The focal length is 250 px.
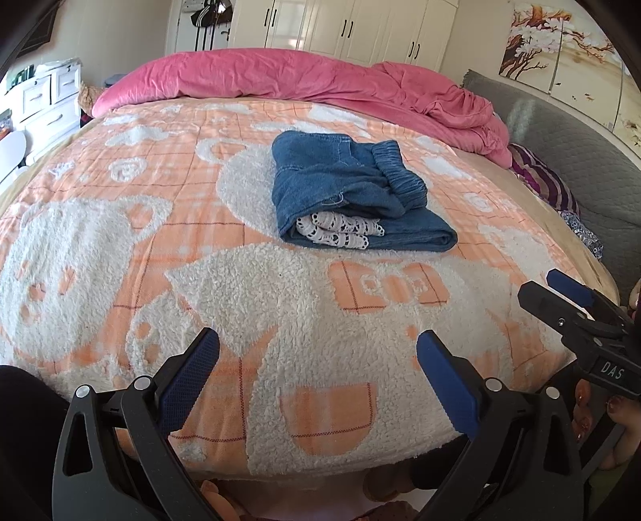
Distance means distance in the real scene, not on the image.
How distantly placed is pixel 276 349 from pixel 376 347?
0.207ft

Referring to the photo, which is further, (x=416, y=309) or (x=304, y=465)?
(x=416, y=309)

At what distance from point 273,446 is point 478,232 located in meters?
0.334

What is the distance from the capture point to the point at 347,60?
1919 millimetres

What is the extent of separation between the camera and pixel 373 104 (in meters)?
0.704

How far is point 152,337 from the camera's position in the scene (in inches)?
4.70

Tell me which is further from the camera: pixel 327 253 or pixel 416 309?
pixel 327 253

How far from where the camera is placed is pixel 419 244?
221 millimetres

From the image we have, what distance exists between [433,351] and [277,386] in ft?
0.278

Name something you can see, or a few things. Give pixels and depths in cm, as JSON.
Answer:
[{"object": "blanket", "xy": [281, 305], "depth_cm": 15.6}, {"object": "pants", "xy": [349, 188], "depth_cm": 16.5}]

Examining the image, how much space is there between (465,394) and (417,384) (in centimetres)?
8.6

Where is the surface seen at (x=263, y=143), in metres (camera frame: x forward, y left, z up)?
(0.346, 0.085, 0.189)

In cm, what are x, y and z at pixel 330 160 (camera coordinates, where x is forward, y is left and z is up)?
(24.1, -1.3, 10.8)

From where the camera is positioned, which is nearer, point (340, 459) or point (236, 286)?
point (340, 459)

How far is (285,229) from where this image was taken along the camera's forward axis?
178 mm

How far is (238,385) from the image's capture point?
11.9 cm

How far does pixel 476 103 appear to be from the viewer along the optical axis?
2.362ft

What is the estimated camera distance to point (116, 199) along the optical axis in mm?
191
